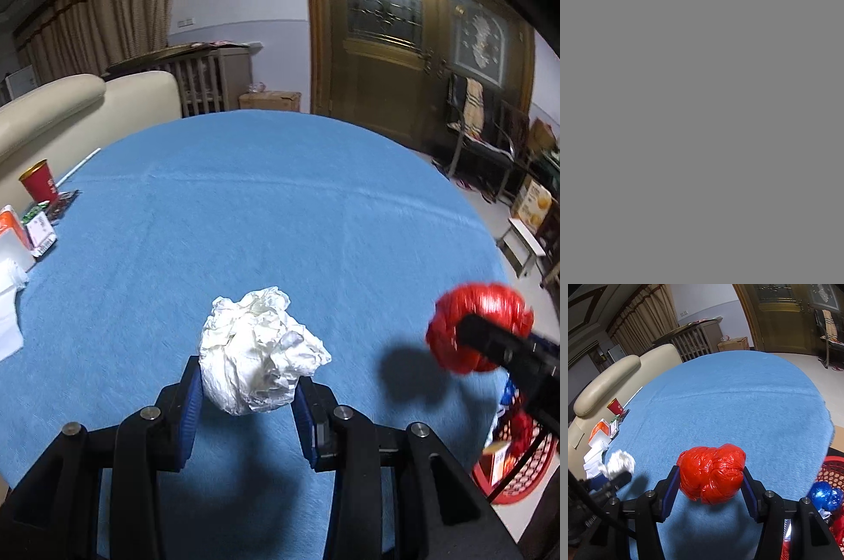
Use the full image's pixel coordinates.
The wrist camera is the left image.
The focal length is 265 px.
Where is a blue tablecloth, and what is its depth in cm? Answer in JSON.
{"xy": [265, 206], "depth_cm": 29.8}
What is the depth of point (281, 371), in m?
0.095
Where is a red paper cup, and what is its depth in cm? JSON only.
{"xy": [39, 181], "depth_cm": 34.8}
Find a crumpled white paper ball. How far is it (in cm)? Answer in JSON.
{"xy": [258, 349], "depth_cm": 10.2}
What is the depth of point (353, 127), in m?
0.495
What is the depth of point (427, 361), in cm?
16.9
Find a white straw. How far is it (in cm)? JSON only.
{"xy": [77, 167], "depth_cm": 48.6}
